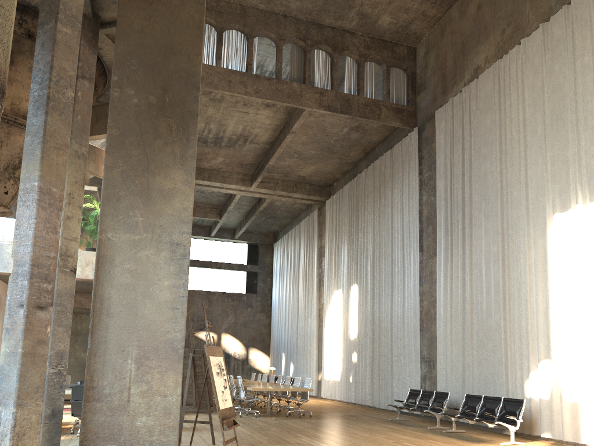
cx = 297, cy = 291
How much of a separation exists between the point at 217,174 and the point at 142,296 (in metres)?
16.1

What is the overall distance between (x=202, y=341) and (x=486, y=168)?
20.9 meters

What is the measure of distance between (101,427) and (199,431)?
4.29 m

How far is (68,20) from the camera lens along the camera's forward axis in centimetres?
561

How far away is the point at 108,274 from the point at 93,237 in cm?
842

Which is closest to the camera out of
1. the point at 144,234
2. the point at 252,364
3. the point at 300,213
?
the point at 144,234

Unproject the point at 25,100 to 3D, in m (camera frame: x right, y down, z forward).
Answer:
(-4.15, -2.92, 7.79)

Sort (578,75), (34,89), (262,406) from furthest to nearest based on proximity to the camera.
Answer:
(262,406)
(578,75)
(34,89)

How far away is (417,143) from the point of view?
15493mm

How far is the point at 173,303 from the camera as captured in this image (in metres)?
6.23

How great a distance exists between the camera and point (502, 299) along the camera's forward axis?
11.4m

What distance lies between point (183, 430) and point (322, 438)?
275 cm

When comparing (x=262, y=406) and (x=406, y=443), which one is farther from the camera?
(x=262, y=406)

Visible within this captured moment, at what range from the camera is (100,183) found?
21772mm

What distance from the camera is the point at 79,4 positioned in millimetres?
5756

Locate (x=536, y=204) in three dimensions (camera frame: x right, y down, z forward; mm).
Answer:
(4996, -1817, 10619)

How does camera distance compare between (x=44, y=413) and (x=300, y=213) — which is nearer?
(x=44, y=413)

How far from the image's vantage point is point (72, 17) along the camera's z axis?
5669 mm

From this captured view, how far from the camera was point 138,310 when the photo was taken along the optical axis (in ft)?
20.0

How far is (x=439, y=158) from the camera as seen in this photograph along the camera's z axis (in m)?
14.3

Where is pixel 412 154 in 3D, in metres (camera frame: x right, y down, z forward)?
(3.56, -4.24, 15.77)

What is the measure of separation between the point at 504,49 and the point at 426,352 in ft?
26.2

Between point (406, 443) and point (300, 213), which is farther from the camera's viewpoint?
point (300, 213)
